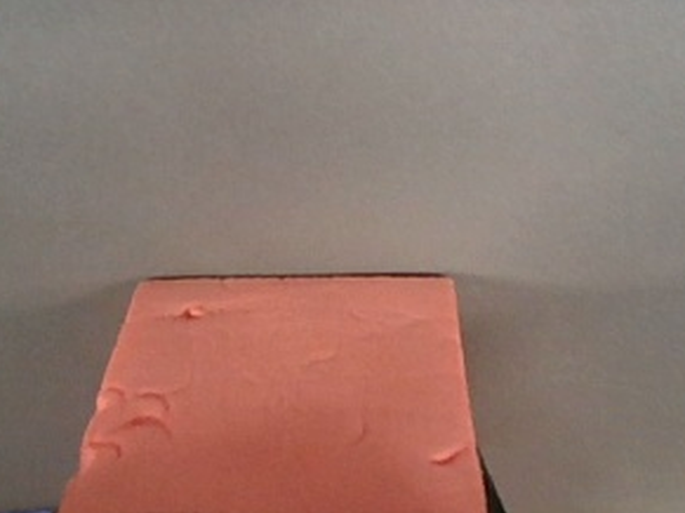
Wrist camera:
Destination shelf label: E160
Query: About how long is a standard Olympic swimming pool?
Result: 50 metres
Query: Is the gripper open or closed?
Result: Can't tell from this view
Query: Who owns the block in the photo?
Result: I can't tell who owns the block from a photo.
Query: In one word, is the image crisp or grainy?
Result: Grainy
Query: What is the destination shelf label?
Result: The destination shelf label is E160.
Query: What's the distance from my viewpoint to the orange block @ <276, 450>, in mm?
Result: 129 mm.
